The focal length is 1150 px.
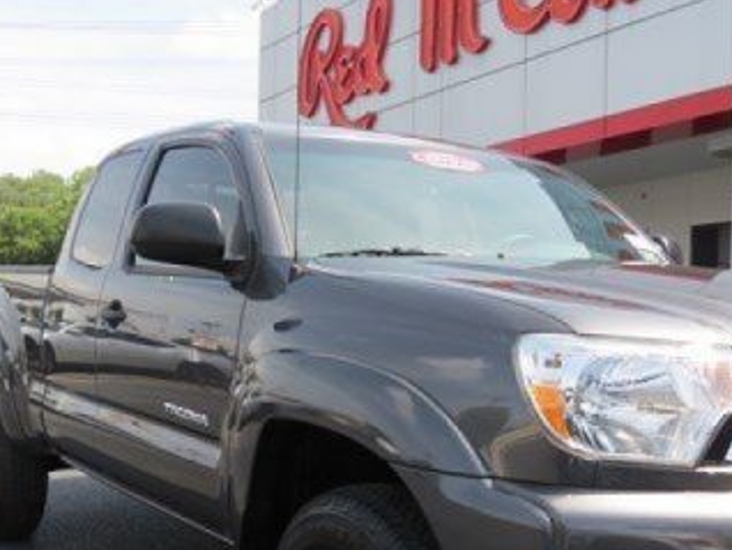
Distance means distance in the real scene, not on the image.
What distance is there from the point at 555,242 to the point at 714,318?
139 cm

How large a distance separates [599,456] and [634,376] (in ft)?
0.63

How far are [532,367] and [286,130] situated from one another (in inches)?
73.8

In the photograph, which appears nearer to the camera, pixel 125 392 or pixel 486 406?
pixel 486 406

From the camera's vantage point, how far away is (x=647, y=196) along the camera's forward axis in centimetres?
2156

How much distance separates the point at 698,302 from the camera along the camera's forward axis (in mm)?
2709

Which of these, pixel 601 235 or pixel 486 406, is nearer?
pixel 486 406

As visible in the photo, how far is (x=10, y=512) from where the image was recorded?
584 centimetres

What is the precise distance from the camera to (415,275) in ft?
10.0

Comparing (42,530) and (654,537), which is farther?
(42,530)

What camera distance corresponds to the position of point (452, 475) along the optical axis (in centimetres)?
251

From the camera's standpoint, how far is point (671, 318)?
2548 mm

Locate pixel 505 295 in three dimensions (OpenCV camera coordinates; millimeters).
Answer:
(332, 50, 2734)

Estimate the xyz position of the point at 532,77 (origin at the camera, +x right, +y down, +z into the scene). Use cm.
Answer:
(257, -302, 1787)

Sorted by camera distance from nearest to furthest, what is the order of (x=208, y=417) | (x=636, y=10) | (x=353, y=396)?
(x=353, y=396)
(x=208, y=417)
(x=636, y=10)

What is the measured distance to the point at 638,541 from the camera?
2.27 meters

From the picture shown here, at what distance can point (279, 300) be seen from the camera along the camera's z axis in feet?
10.9

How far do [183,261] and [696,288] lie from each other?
148 cm

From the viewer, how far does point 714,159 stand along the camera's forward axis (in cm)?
1869

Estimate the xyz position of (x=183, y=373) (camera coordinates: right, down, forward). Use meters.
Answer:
(-0.60, 0.33, 3.83)

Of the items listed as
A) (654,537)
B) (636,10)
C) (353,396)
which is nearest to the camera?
(654,537)

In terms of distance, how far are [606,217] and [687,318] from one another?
1854 millimetres

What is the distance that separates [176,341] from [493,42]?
15.6 m
